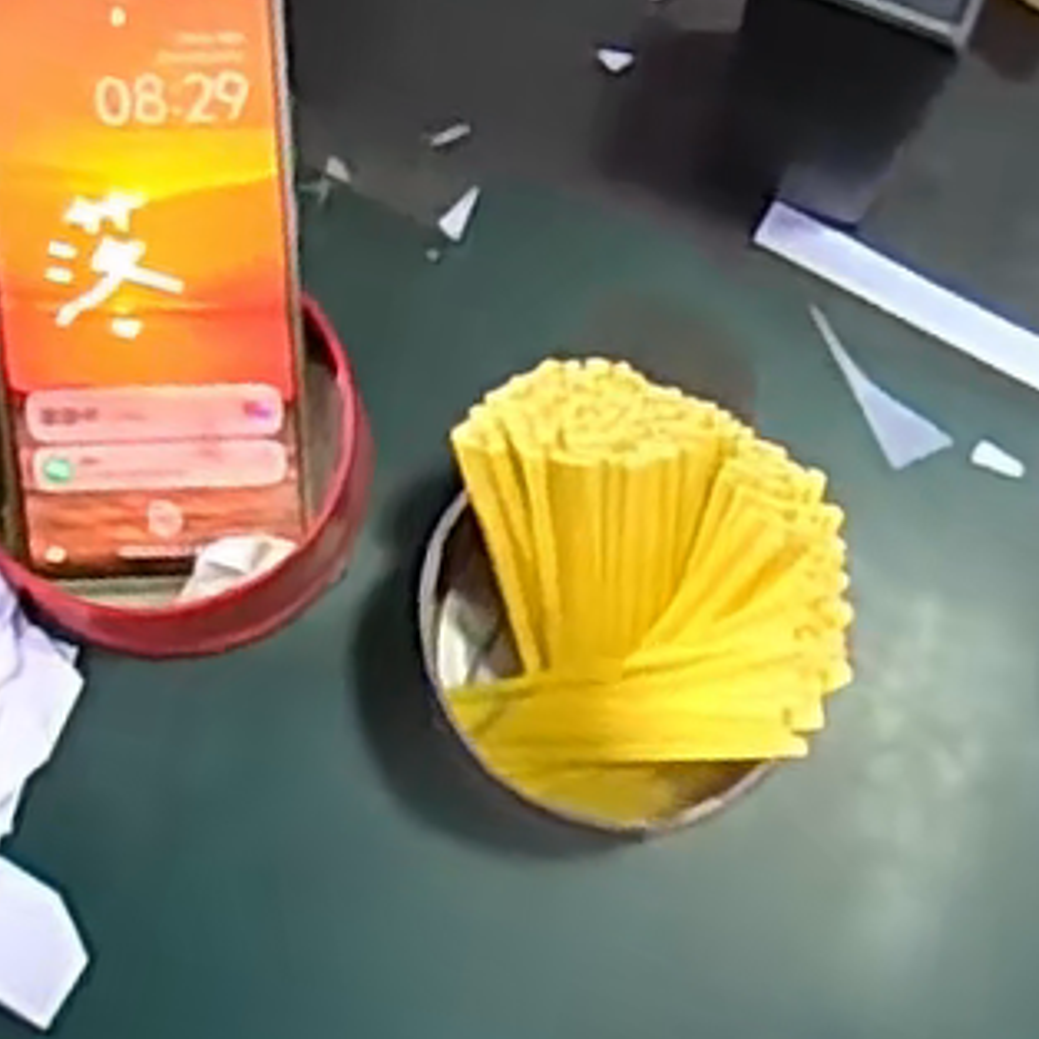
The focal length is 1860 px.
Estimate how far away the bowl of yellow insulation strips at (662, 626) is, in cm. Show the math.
Edges: (626, 362), (626, 836)
Physical size ≈ 11.9 cm
Apparent size = 836 − 362 = 474 px
Depth = focal length × physical size ÷ apparent size = 1860 × 11.9 ÷ 474 = 46.7 cm
